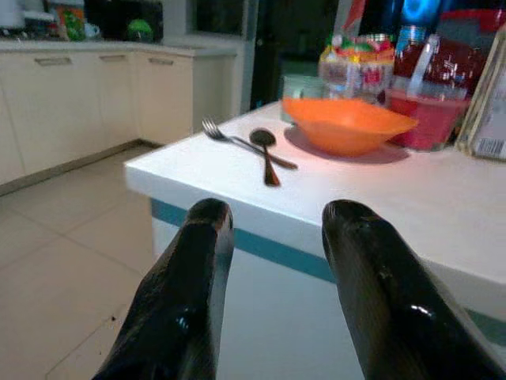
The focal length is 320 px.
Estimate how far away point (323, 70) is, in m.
0.650
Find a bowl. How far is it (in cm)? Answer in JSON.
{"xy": [352, 119], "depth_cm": 54.2}
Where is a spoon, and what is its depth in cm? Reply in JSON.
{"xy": [261, 136], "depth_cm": 50.1}
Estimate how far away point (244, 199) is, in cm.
33.0
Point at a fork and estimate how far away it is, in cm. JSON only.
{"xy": [211, 131], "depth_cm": 51.0}
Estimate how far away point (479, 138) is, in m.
0.500
